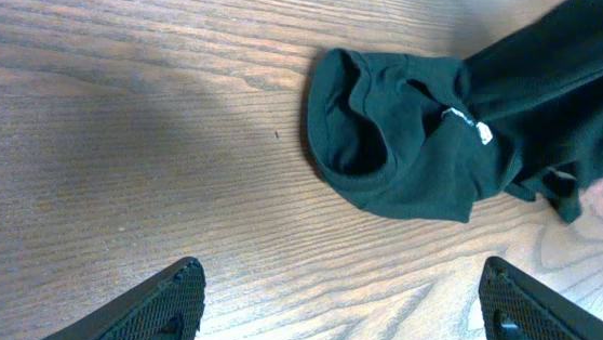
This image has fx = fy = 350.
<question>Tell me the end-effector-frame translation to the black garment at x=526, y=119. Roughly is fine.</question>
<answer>19 centimeters right, then 5 centimeters down, then 26 centimeters forward</answer>
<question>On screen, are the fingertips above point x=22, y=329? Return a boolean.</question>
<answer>true</answer>
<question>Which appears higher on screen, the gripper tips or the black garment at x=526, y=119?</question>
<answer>the black garment at x=526, y=119</answer>
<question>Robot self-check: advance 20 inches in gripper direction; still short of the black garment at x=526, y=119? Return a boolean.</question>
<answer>false</answer>
